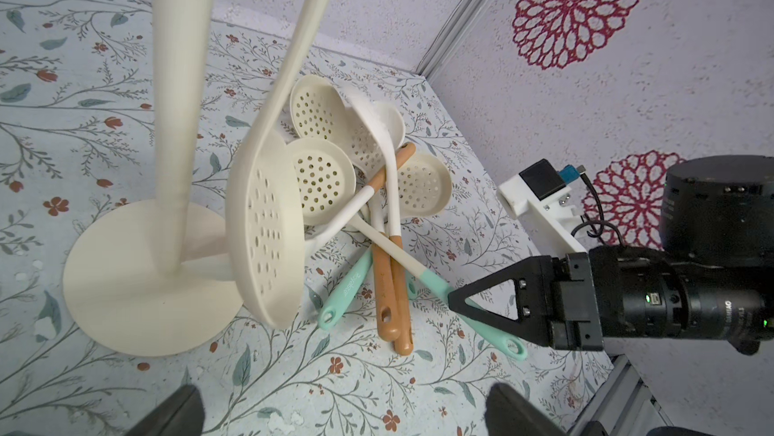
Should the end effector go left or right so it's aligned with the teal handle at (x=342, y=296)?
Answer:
left
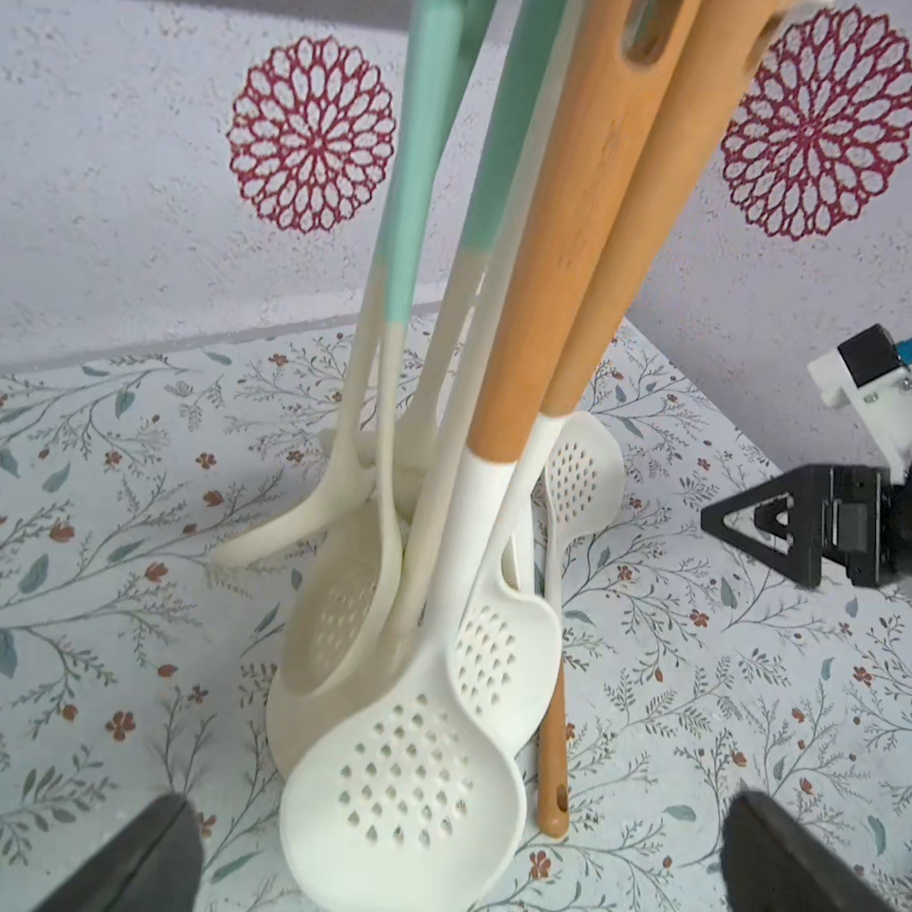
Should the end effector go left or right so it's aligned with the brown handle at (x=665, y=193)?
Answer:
right
